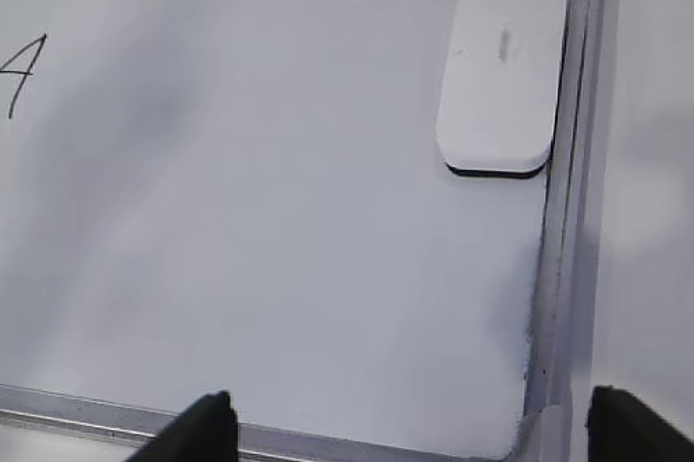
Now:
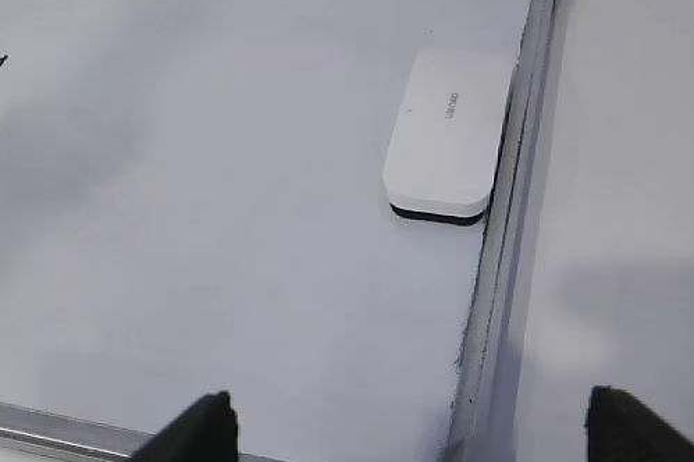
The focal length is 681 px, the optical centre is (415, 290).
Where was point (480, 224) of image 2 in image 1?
[542, 176]
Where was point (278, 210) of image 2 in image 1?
[333, 180]
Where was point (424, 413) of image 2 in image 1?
[499, 386]
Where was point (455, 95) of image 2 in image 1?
[506, 32]
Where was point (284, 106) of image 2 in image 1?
[326, 61]
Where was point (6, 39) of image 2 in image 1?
[45, 19]
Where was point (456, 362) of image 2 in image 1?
[527, 331]
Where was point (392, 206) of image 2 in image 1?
[448, 166]
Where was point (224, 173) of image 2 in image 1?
[275, 143]
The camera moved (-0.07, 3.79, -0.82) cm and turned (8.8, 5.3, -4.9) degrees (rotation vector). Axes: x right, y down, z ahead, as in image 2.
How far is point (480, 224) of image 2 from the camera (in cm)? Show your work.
Same point in image 1: (542, 176)
Lens distortion: small
With the camera's turn undone = (542, 176) rotated by (-8.8, -5.3, 4.9) degrees = (481, 291)
Parallax in y = 291 − 224 = 67 px
Pixels from centre = 291 − 290 = 1 px
Depth = (focal length × move down − pixels from centre × move ahead) ÷ parallax = (681 × 3.79 − 1 × (-0.82)) ÷ 67 = (2580.99 − (-0.82)) ÷ 67 = 2581.81 ÷ 67 = 38.5 cm
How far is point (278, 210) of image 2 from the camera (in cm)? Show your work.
Same point in image 1: (333, 180)
Lens distortion: small
With the camera's turn undone = (333, 180) rotated by (-8.8, -5.3, 4.9) degrees = (275, 275)
Parallax in y = 275 − 210 = 65 px
Pixels from centre = 275 − 290 = -15 px
Depth = (focal length × move down − pixels from centre × move ahead) ÷ parallax = (681 × 3.79 − (-15) × (-0.82)) ÷ 65 = (2580.99 − 12.3) ÷ 65 = 2568.69 ÷ 65 = 39.5 cm
